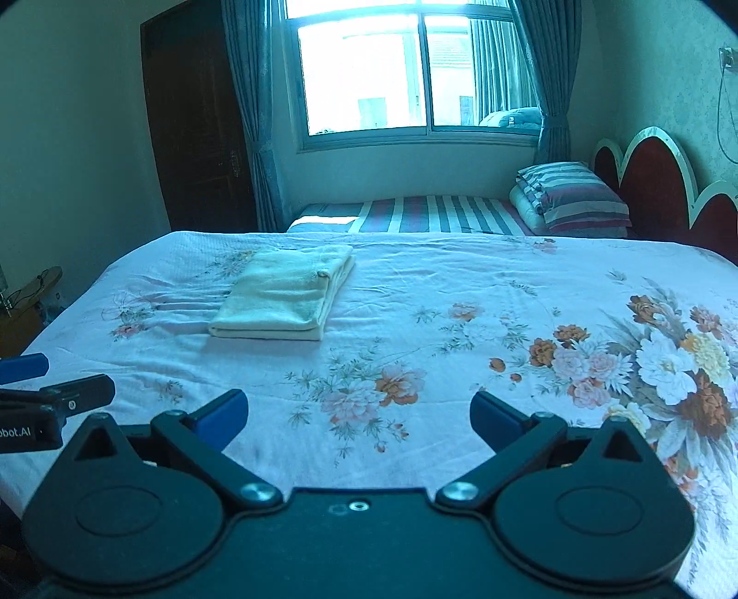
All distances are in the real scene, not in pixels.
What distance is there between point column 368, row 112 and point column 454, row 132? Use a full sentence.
In the real scene, point column 368, row 112 and point column 454, row 132 are separated by 57.8 cm, point to point.

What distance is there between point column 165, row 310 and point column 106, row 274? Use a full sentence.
In the real scene, point column 165, row 310 and point column 106, row 274 are separated by 30.9 cm, point to point.

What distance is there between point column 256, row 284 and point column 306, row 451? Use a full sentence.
In the real scene, point column 256, row 284 and point column 306, row 451 are separated by 34.1 cm, point to point.

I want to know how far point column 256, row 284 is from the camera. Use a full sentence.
The depth at point column 256, row 284 is 57.6 cm.

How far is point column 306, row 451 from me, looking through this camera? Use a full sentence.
The range from the camera to point column 306, row 451 is 32.3 cm.

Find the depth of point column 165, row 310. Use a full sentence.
The estimated depth of point column 165, row 310 from the camera is 59.0 cm.

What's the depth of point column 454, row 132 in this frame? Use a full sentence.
In camera coordinates, point column 454, row 132 has a depth of 193.4 cm.

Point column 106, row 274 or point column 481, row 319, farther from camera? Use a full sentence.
Between point column 106, row 274 and point column 481, row 319, the object deeper in the scene is point column 106, row 274.

